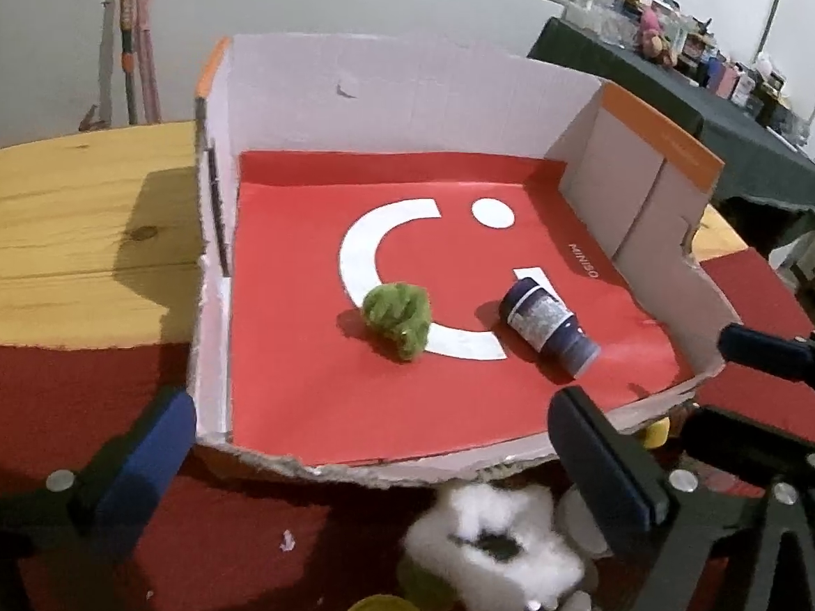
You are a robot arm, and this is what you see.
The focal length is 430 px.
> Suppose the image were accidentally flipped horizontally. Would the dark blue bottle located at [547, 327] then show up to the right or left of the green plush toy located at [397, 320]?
left
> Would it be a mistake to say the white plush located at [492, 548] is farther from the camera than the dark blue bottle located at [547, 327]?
yes
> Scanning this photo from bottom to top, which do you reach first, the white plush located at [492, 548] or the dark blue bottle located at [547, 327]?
the white plush
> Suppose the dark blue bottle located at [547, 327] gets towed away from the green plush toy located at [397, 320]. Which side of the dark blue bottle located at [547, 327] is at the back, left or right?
left
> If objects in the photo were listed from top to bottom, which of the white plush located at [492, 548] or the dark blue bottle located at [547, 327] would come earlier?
the dark blue bottle
